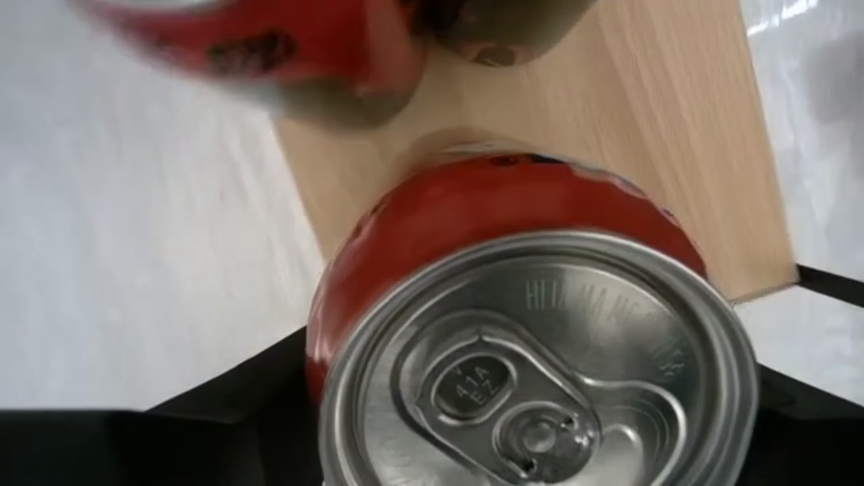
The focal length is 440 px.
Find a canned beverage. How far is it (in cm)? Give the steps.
Position in the image: (529, 351)
Opposite edges: (311, 318), (736, 318)
Size in pixels = 736 − 311 = 425 px
Physical size ≈ 6.6 cm
Distance from the camera = focal length × physical size ÷ size in pixels = 440 × 6.6 ÷ 425 = 6.8 cm
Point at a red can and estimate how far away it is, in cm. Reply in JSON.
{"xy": [505, 193], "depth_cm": 6.9}
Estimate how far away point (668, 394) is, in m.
0.065
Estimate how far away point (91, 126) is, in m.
0.224
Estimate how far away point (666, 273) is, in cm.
6.1
